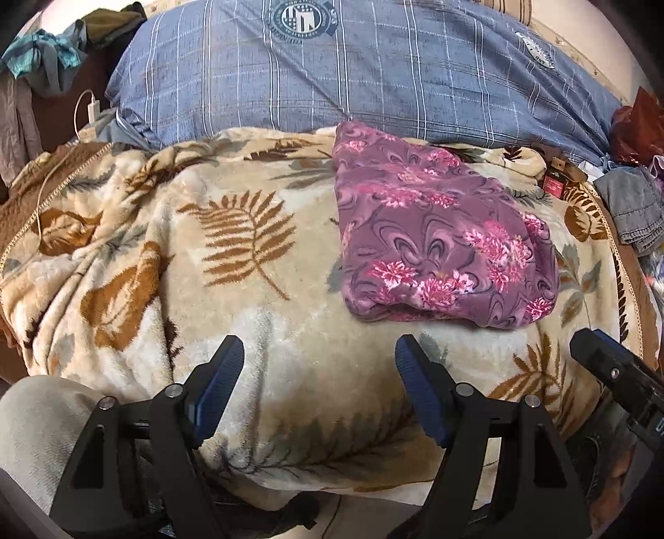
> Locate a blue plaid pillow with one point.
(353, 71)
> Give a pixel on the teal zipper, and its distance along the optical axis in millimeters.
Teal zipper not visible
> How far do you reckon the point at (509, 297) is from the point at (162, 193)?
Approximately 467 millimeters
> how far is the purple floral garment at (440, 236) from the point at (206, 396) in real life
Approximately 158 millimeters
